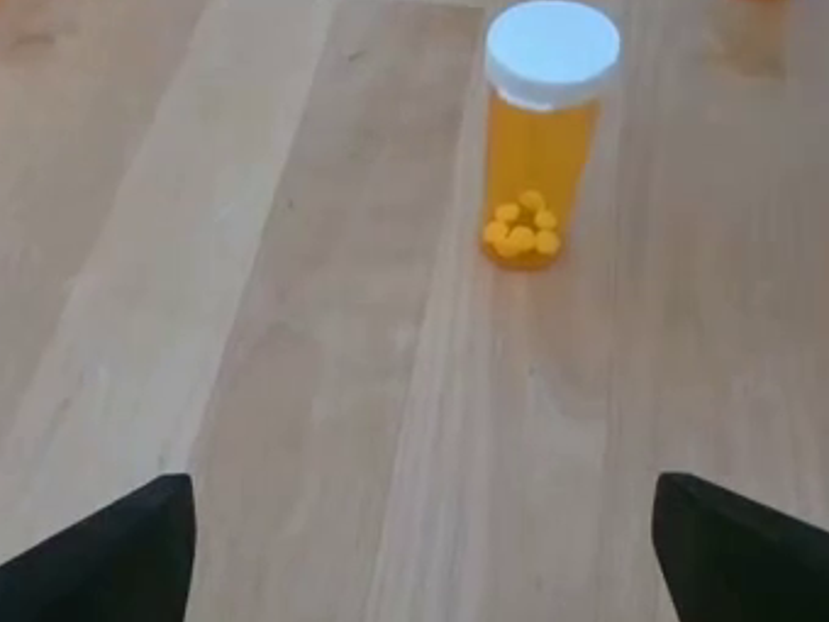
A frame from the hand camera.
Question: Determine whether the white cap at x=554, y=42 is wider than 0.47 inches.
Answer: yes

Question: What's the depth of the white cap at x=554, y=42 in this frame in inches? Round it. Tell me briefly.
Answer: Roughly 6 inches from the viewpoint.

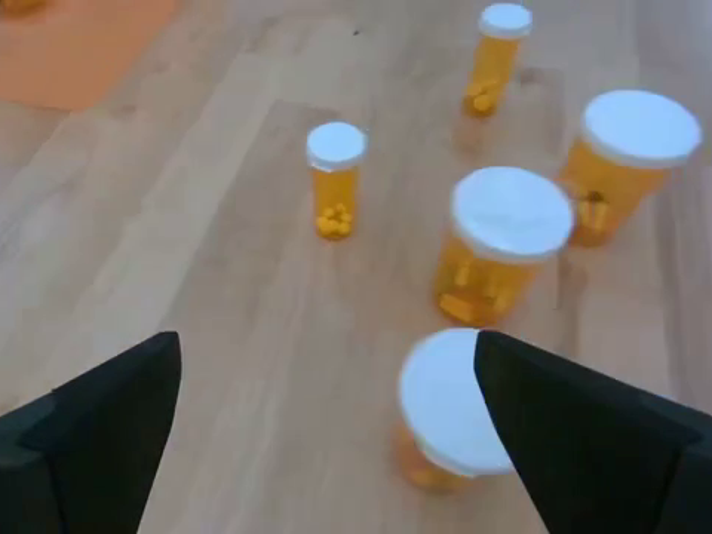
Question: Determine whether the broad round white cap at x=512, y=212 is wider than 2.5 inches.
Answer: no

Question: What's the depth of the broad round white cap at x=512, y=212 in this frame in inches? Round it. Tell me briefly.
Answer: Roughly 7 inches from the viewpoint.

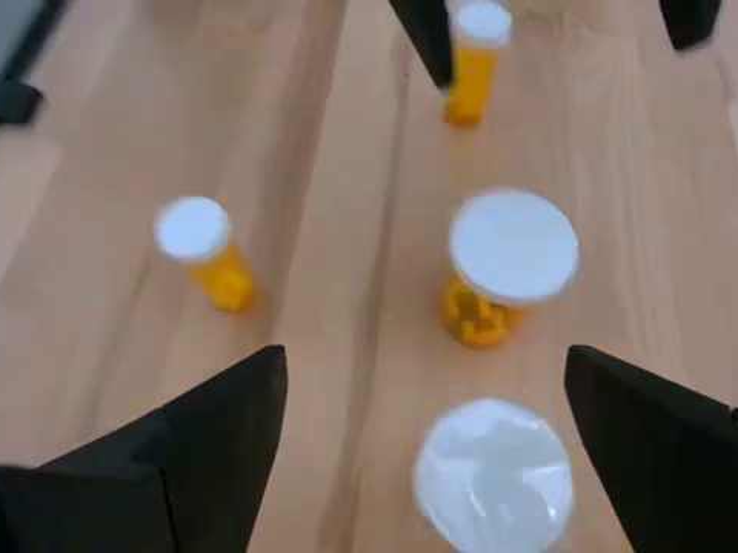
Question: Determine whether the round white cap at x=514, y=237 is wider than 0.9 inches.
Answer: yes

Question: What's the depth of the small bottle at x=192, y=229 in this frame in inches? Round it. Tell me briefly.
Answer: Roughly 7 inches from the viewpoint.

